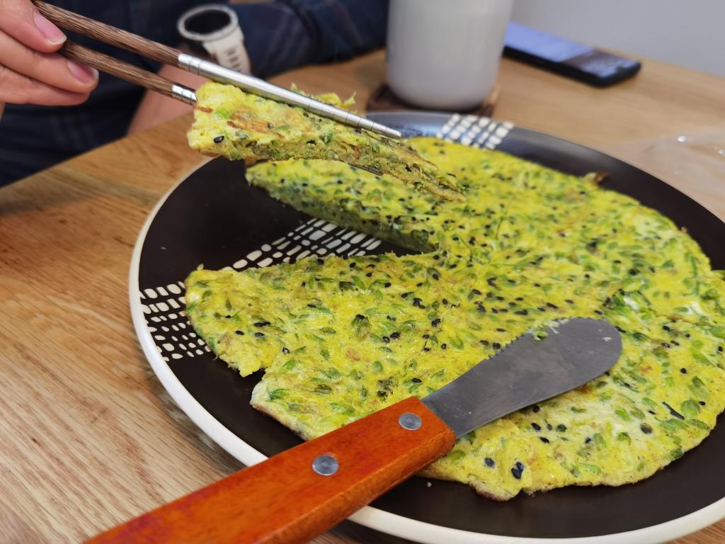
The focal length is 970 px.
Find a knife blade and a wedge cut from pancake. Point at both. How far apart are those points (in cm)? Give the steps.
Knife blade: pixel (527, 372), depth ≈ 38.0 cm
Wedge cut from pancake: pixel (303, 139), depth ≈ 40.5 cm
Difference in the image plane ≈ 13.0 cm
Depth difference = 40.5 - 38.0 = 2.5 cm
Distance = sqrt(difference in the image plane^2 + depth difference^2) = sqrt(13.0^2 + 2.5^2) = 13.2 cm
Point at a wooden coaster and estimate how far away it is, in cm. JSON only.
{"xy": [394, 102], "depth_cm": 64.6}
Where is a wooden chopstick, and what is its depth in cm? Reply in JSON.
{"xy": [127, 71], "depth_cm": 41.7}
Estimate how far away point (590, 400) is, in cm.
38.2
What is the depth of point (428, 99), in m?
0.625
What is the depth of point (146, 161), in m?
0.551
